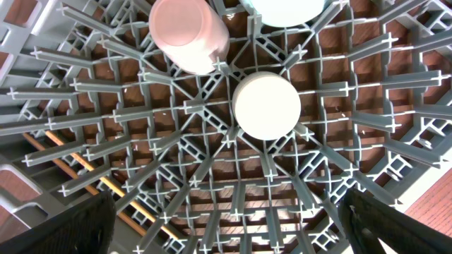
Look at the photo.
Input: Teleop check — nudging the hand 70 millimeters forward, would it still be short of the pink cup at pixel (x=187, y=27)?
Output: yes
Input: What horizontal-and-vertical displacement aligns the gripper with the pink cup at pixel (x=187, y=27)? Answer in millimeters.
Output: left by 32 / up by 66
